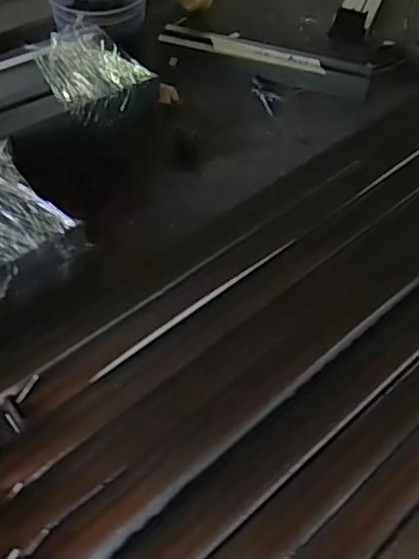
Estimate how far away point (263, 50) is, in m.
0.68
